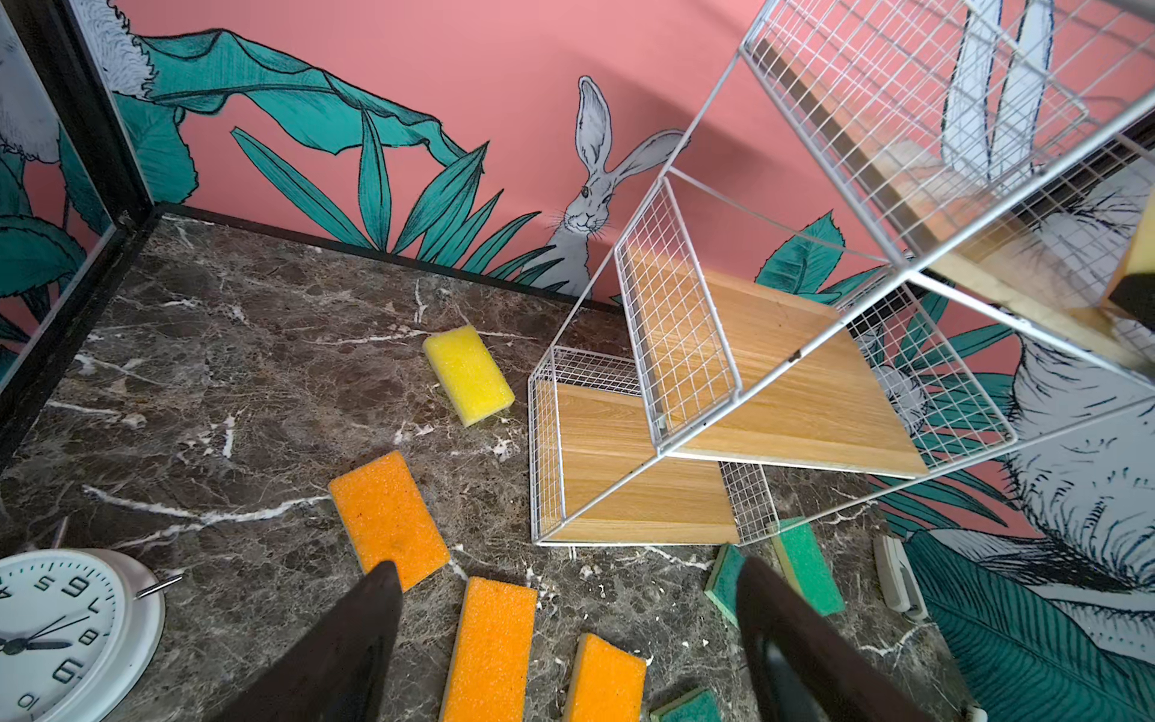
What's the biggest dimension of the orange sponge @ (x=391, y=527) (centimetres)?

Roughly 11.5cm.

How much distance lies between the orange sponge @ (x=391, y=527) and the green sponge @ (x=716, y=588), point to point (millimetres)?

~381mm

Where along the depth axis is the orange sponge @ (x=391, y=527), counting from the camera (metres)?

0.381m.

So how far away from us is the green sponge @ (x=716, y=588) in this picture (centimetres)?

The camera is 49.2cm from the green sponge @ (x=716, y=588).

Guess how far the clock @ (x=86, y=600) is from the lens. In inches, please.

It's 10.4in away.

